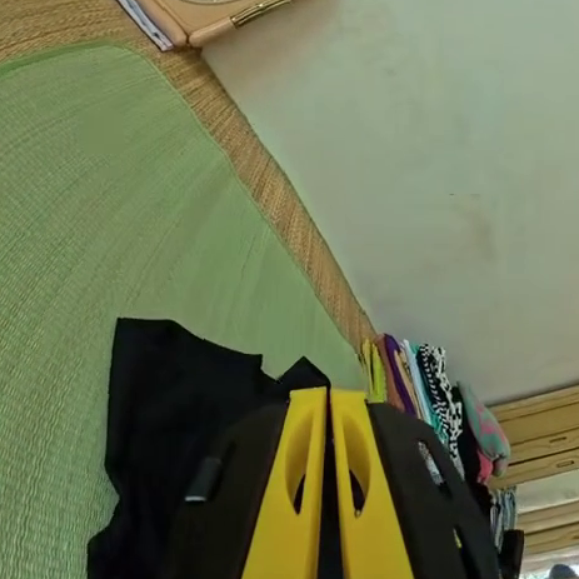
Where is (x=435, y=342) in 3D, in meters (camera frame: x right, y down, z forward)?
(0.687, 0.222, 1.553)

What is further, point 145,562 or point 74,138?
point 74,138

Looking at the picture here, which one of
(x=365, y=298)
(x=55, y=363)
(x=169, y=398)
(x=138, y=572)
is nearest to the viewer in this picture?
(x=138, y=572)

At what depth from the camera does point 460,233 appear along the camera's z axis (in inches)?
45.00

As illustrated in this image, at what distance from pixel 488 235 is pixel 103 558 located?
52.06 inches

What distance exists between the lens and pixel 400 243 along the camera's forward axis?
120.5cm

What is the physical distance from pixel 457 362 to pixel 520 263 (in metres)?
0.67

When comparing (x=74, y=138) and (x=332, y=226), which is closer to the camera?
(x=74, y=138)

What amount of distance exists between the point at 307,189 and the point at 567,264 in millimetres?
1035

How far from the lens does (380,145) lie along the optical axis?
98.2 centimetres

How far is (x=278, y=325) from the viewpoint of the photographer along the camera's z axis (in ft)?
2.40

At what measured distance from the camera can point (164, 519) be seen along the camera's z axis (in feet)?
0.95

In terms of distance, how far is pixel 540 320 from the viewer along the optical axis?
136.7 centimetres

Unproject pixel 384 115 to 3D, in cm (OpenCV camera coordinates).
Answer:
(24.1, -49.3, 92.2)

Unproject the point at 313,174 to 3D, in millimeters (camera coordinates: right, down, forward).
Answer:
(65, -351, 1066)

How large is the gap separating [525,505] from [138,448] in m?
2.05

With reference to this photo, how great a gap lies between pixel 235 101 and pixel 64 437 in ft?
3.02

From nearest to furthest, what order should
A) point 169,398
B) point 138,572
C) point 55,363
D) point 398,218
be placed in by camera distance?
point 138,572 < point 55,363 < point 169,398 < point 398,218

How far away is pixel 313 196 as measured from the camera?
1121 millimetres

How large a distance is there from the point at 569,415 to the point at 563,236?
47.11 inches

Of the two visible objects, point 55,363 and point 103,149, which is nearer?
point 55,363

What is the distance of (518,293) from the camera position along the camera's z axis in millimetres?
1280

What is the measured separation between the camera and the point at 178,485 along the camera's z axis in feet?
1.08
